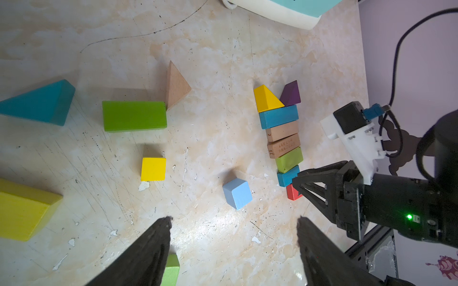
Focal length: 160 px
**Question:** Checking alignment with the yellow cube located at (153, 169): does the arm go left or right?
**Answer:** Left

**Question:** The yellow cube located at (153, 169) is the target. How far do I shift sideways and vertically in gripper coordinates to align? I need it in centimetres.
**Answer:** 8.9cm to the left, then 2.6cm down

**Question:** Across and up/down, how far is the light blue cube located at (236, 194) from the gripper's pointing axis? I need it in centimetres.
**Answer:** 0.9cm to the right, then 8.5cm down

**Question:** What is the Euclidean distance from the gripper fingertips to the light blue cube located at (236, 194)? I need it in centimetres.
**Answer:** 13.8cm

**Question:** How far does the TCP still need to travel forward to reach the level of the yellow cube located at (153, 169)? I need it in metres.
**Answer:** 0.085m

